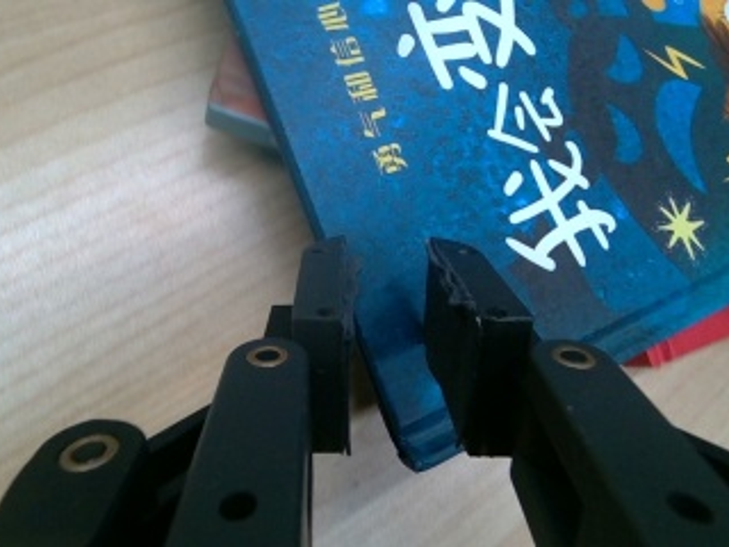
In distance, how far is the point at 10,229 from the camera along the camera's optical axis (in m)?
0.11

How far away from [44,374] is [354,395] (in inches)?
2.94

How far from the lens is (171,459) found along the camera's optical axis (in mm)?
66

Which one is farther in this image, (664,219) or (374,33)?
(664,219)

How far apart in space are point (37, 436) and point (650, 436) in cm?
11.8

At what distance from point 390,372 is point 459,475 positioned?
0.182ft

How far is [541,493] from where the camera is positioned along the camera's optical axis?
7.2 centimetres

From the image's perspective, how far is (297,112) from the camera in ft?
0.36

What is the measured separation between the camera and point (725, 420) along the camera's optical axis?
0.18 metres

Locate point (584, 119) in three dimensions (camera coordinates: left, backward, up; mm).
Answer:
(-62, -143, 44)

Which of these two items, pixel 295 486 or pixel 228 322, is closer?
pixel 295 486

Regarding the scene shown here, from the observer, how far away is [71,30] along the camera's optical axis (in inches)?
4.91

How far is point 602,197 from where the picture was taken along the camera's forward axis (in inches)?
5.45

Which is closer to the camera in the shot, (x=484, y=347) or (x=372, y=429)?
(x=484, y=347)

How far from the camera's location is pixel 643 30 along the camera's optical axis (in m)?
0.16

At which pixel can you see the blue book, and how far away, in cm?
[538,149], 13.3 cm

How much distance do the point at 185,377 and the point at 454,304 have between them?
72mm

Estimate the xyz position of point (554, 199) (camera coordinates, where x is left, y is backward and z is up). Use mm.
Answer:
(-49, -131, 19)
